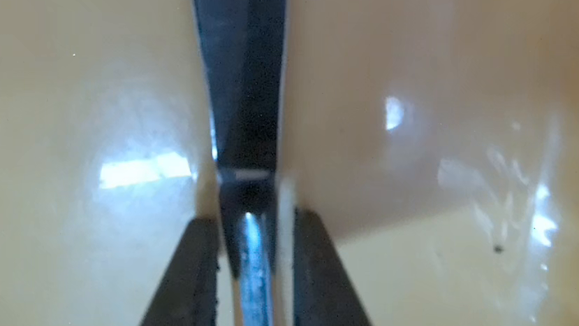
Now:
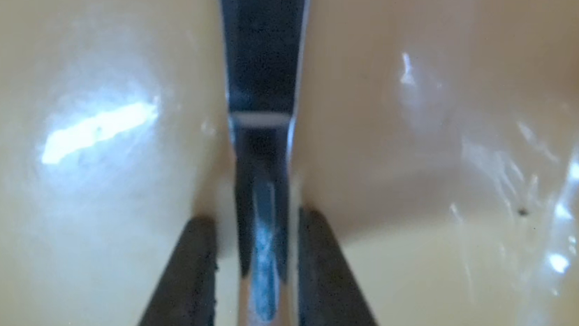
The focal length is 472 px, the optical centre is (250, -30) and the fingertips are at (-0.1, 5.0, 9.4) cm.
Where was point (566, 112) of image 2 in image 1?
[530, 141]
